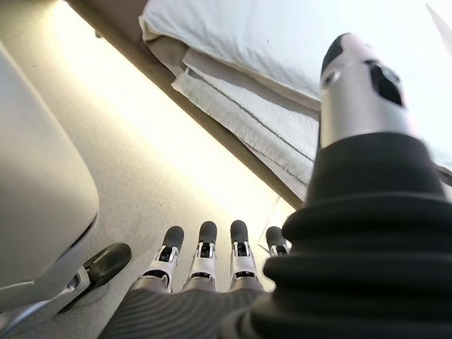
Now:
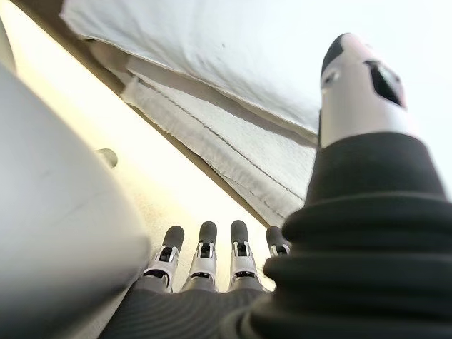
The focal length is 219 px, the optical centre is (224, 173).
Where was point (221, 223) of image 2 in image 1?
[241, 204]
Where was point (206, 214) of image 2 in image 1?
[229, 195]
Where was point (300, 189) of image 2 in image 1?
hidden
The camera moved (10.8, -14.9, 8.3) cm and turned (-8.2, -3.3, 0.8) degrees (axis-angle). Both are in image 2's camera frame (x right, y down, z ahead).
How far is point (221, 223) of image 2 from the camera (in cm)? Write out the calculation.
Match in image 1: (241, 204)
Lens distortion: small
Without the rotation = (241, 204) rotated by (8.2, 3.3, -0.8) degrees = (254, 172)
Disparity in y = 172 - 223 = -51 px
Pixels from centre = 172 - 173 = -1 px
Depth = (focal length * move down - pixels from centre * move ahead) / disparity = (219 * (-14.9) - (-1) * 8.3) / (-51) = (-3263.1 - (-8.3)) / (-51) = -3254.8 / (-51) = 63.8 cm
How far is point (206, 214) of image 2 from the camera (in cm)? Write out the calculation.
Match in image 1: (229, 195)
Lens distortion: small
Without the rotation = (229, 195) rotated by (8.2, 3.3, -0.8) degrees = (242, 163)
Disparity in y = 163 - 214 = -51 px
Pixels from centre = 163 - 173 = -10 px
Depth = (focal length * move down - pixels from centre * move ahead) / disparity = (219 * (-14.9) - (-10) * 8.3) / (-51) = (-3263.1 - (-83)) / (-51) = -3180.1 / (-51) = 62.4 cm
